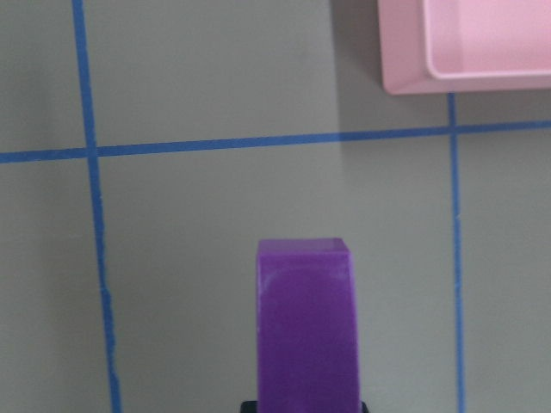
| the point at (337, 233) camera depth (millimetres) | 453 |
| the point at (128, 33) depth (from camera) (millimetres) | 397 |
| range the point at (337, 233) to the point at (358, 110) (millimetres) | 140 |
